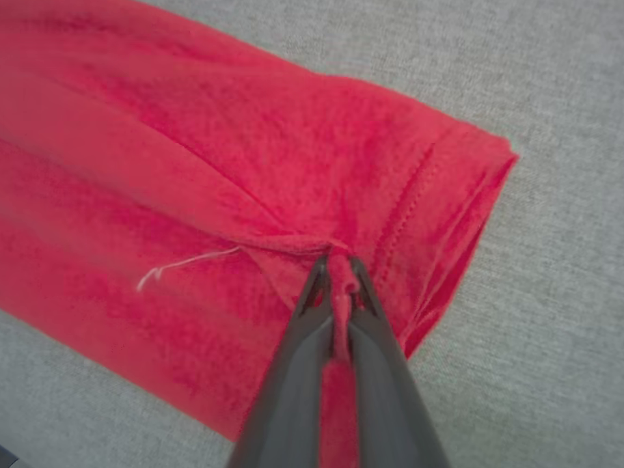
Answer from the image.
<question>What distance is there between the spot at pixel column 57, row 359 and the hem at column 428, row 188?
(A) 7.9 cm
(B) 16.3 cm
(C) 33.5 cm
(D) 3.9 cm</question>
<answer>(B)</answer>
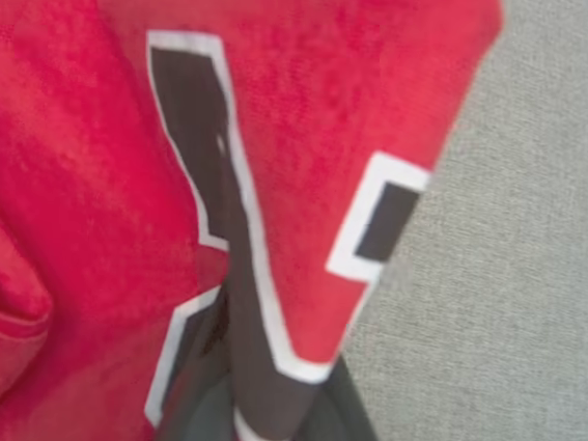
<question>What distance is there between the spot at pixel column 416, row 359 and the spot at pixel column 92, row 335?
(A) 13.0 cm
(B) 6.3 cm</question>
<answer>(A)</answer>
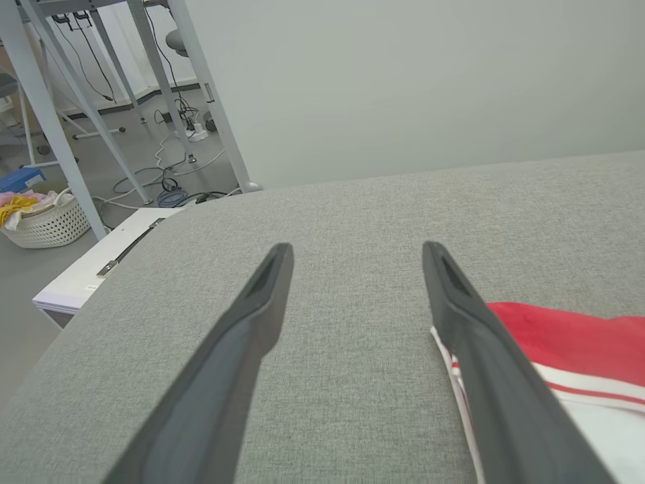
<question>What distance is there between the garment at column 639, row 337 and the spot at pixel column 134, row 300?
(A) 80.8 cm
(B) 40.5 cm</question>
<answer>(B)</answer>
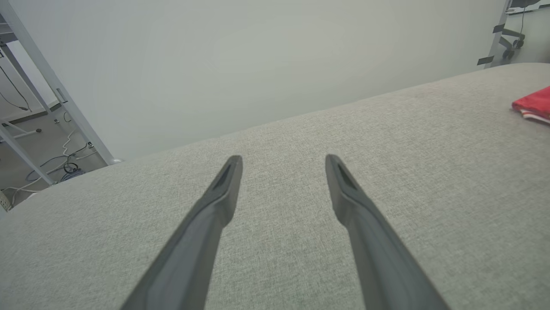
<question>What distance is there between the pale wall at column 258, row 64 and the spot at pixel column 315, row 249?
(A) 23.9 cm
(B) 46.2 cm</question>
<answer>(B)</answer>
